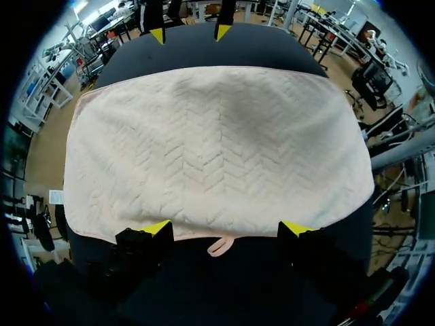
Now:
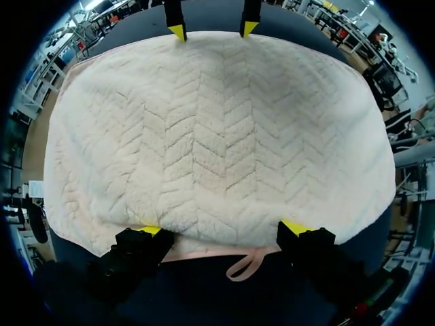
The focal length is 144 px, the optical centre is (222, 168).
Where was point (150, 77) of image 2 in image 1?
[151, 114]
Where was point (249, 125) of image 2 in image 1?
[219, 148]
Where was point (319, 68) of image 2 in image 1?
[286, 88]
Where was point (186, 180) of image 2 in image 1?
[179, 186]
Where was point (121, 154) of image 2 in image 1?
[136, 171]
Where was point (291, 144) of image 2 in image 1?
[251, 159]
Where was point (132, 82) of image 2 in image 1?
[138, 118]
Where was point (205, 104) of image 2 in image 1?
[190, 136]
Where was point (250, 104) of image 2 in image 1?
[220, 133]
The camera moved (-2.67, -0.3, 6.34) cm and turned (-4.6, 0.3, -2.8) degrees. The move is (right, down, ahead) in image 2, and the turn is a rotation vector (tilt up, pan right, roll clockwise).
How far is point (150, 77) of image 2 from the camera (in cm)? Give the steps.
In image 1: (151, 114)
Lens distortion: too large to triangulate
Estimated depth: about 12.0 cm
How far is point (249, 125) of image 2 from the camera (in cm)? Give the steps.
In image 1: (219, 148)
Lens distortion: small
With the camera's turn undone = (219, 148) rotated by (4.6, -0.3, 2.8) degrees = (219, 136)
Disparity in x = 219 - 249 = -30 px
Pixels from centre = 219 - 222 = -3 px
Depth = (focal length * move right - pixels from centre * move ahead) / disparity = (144 * (-2.67) - (-3) * 6.34) / (-30) = (-384.48 - (-19.02)) / (-30) = -365.46 / (-30) = 12.2 cm
